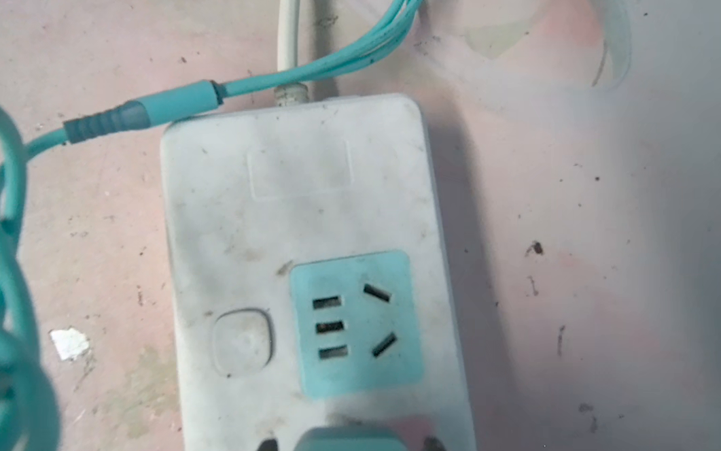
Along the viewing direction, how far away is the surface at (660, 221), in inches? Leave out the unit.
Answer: 6.7
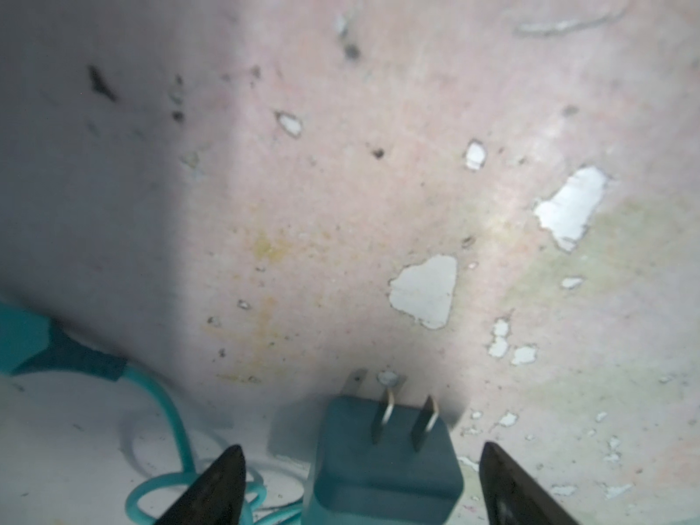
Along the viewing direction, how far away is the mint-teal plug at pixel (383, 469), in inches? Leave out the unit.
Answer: 2.9
